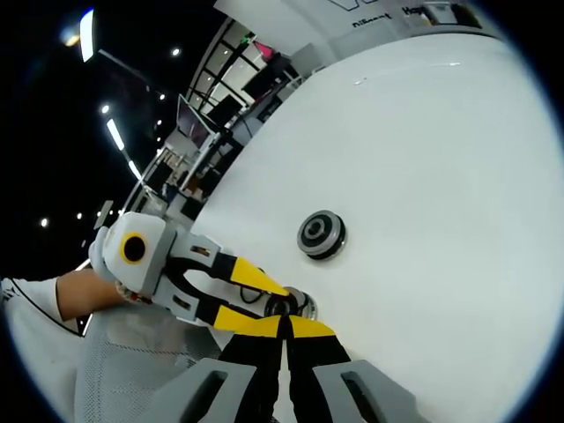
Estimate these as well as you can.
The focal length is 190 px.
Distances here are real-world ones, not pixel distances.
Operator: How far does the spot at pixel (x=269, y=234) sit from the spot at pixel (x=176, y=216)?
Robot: Roughly 12.6 ft.
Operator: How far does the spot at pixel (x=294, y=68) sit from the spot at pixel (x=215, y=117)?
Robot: Roughly 4.2 ft.
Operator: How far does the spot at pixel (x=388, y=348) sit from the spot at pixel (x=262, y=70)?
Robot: Roughly 11.0 ft.
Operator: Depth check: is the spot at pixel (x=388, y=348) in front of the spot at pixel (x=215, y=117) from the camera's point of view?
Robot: Yes
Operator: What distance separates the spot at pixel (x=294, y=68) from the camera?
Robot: Around 5.7 ft.
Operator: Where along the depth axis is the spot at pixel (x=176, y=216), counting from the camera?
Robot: Somewhere near 11.1 ft.
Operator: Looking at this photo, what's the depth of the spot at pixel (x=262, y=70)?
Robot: About 7.3 ft.
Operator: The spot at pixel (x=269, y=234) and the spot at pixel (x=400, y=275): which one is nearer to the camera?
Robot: Closer: the spot at pixel (x=400, y=275)
